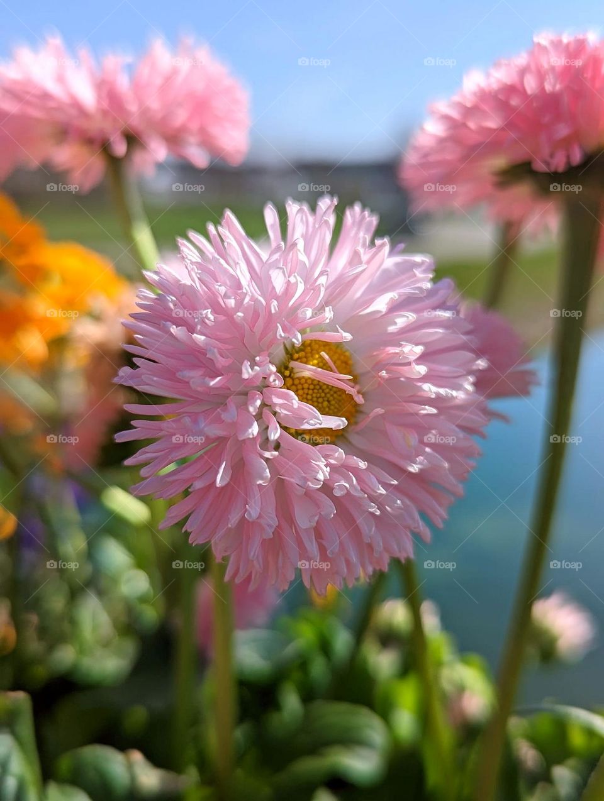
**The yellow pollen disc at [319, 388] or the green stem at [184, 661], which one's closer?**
the yellow pollen disc

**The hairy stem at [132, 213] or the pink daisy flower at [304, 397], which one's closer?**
the pink daisy flower

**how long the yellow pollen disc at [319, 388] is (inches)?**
about 0.5 in

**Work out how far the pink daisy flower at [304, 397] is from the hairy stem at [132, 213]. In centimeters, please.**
about 5.1 cm

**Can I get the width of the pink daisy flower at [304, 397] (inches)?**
about 1.6 in

